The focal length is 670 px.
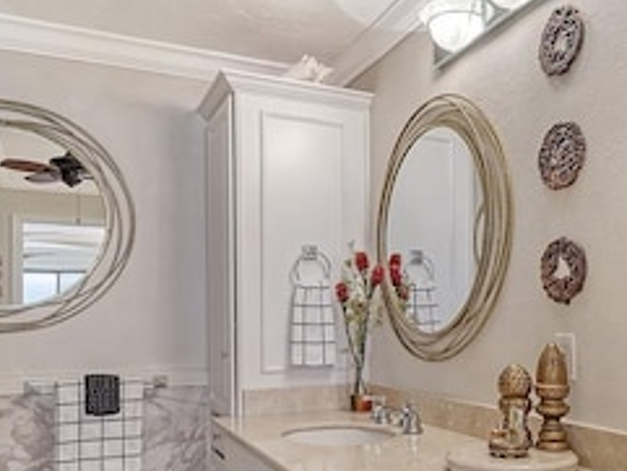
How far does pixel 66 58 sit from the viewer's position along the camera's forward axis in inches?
120

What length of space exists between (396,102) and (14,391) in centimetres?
187

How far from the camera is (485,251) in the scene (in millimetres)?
1973

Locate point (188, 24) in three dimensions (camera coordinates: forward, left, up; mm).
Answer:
(2906, 461, 820)

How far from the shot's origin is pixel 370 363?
2715mm

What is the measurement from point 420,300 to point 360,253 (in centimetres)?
40

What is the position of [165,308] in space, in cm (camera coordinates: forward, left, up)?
(302, 61, -33)

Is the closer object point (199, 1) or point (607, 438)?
point (607, 438)

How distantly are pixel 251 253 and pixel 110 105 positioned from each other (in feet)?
3.11

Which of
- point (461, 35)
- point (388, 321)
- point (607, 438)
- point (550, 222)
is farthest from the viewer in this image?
point (388, 321)

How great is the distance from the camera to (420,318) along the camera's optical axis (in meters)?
2.32

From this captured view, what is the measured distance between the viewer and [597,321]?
4.92 ft

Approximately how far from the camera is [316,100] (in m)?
2.81

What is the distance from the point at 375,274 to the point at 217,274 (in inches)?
29.1

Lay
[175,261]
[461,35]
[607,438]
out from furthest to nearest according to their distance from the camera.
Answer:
[175,261] > [461,35] > [607,438]

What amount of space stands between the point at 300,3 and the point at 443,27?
2.31 feet

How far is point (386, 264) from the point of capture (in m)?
2.59

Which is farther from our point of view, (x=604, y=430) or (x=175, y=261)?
(x=175, y=261)

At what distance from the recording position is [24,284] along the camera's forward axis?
2.87 metres

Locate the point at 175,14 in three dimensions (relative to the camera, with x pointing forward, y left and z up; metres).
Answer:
(2.81, 0.49, 0.83)

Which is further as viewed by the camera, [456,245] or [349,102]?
[349,102]

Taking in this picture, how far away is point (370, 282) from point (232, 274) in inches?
21.2

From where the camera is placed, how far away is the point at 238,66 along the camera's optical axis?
10.7 ft
